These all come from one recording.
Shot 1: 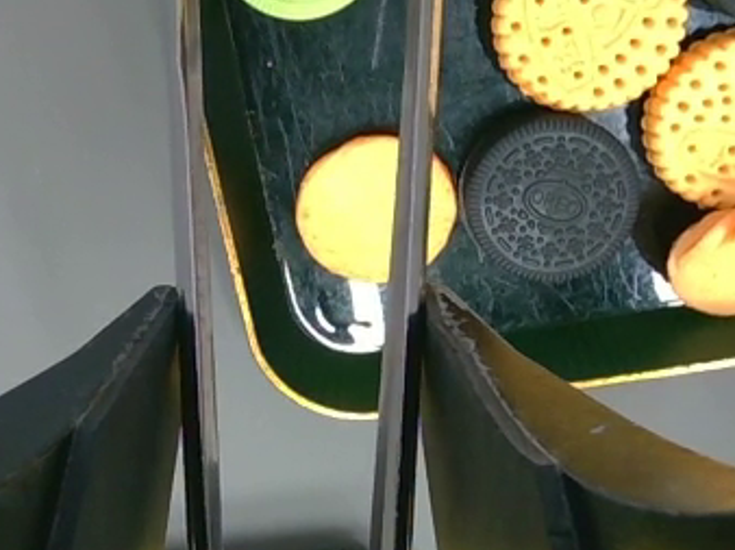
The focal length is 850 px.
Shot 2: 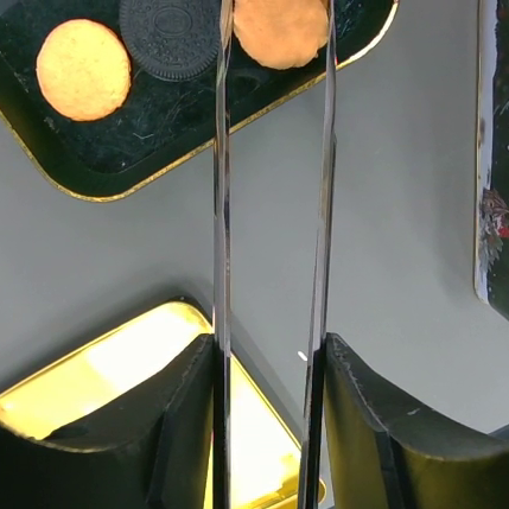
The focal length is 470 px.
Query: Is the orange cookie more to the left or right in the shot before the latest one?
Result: Right
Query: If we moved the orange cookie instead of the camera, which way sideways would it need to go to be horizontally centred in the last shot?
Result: Right
